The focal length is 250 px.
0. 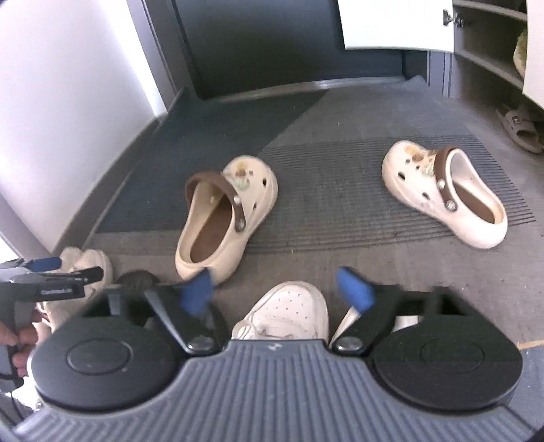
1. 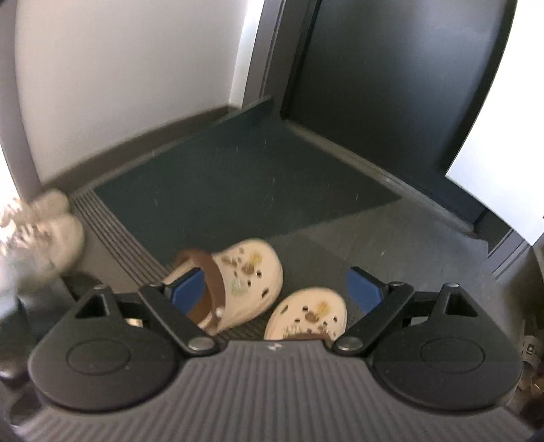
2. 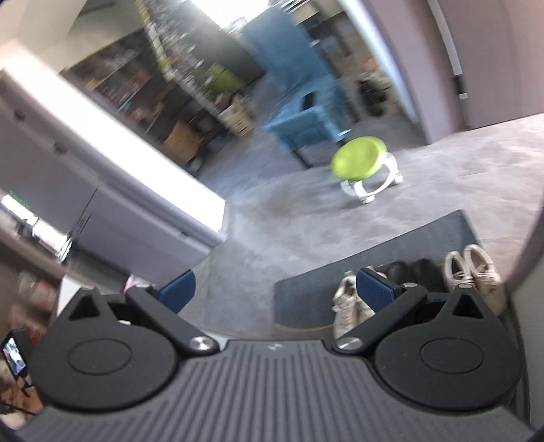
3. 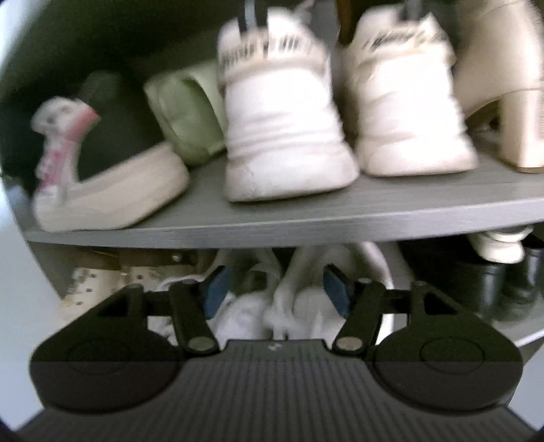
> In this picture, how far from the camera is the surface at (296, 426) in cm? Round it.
about 4 cm
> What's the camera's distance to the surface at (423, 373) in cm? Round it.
about 4 cm
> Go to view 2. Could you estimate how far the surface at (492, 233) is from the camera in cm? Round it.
about 80 cm
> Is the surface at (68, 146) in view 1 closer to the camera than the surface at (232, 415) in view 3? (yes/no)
no
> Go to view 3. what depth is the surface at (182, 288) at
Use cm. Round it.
about 9 cm
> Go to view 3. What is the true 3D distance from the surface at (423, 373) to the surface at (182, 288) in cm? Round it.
about 9 cm
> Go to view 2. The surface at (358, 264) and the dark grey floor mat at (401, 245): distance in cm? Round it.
about 22 cm
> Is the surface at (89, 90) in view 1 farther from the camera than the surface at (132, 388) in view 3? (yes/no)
yes
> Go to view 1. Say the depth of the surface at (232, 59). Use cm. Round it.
about 66 cm
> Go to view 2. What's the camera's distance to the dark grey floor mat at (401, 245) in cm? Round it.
about 105 cm
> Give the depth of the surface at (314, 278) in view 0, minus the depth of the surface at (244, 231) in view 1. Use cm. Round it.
-14 cm
